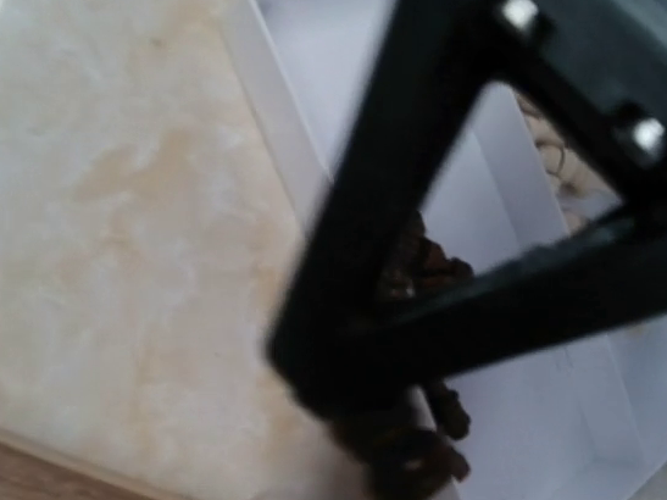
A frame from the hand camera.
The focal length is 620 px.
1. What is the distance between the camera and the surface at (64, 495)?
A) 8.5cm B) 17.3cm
B
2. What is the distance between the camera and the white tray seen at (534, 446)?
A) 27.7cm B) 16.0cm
A
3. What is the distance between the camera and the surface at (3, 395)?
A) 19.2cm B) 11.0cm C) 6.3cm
A
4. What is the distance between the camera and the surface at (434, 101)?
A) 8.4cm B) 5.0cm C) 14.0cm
A
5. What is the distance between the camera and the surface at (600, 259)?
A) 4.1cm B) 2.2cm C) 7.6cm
C
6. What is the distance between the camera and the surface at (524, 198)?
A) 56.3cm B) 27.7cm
B
